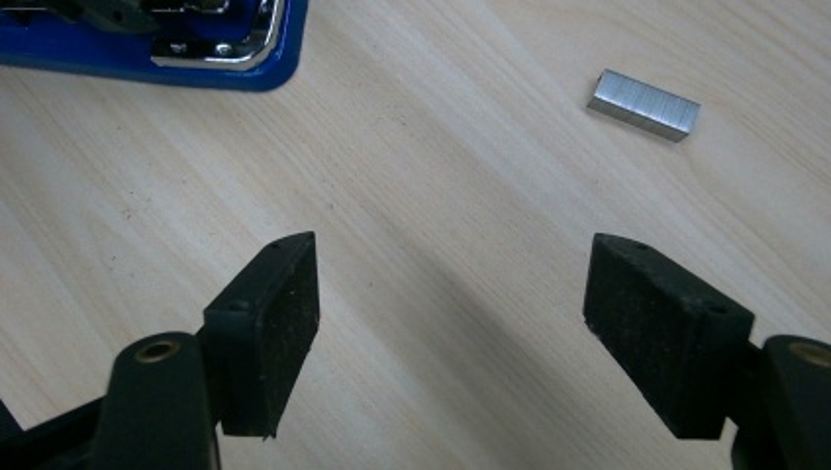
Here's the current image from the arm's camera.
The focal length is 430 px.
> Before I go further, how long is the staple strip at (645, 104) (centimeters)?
3.6 centimeters
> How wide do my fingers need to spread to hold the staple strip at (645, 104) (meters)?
0.015 meters
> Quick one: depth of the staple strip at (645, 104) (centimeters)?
15.2 centimeters
